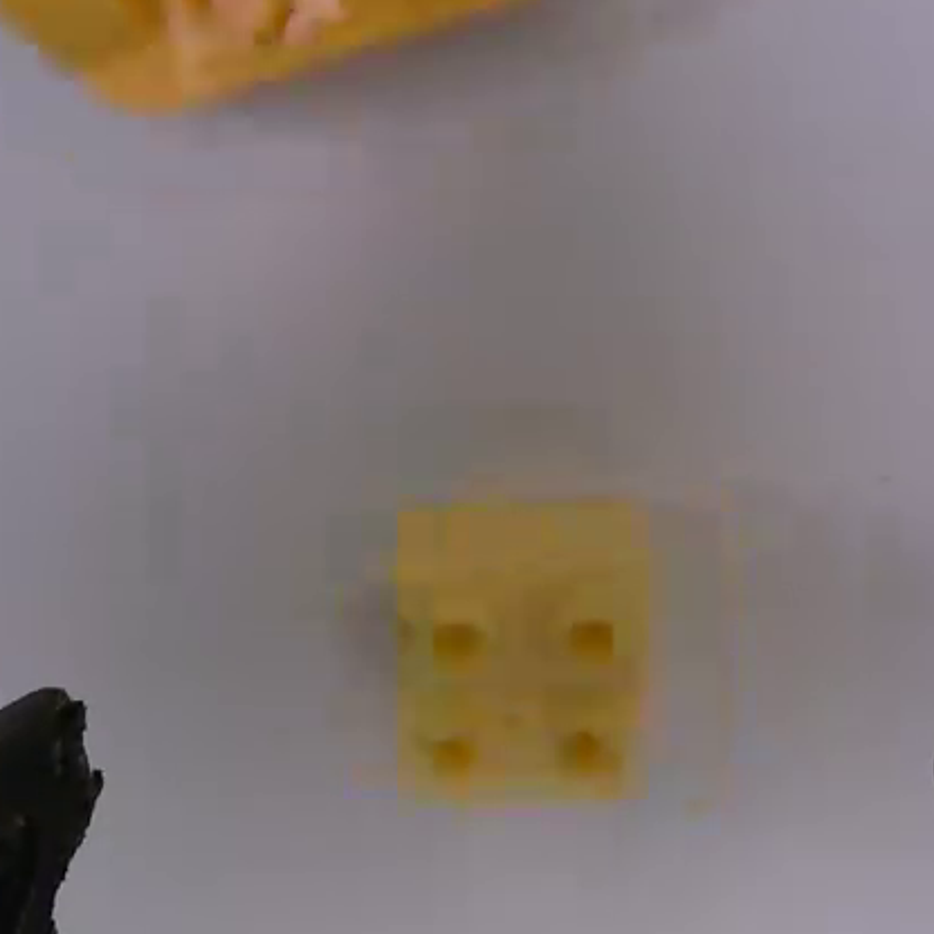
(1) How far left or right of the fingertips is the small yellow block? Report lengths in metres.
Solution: 0.001 right
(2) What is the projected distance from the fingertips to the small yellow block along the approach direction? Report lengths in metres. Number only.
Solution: 0.011
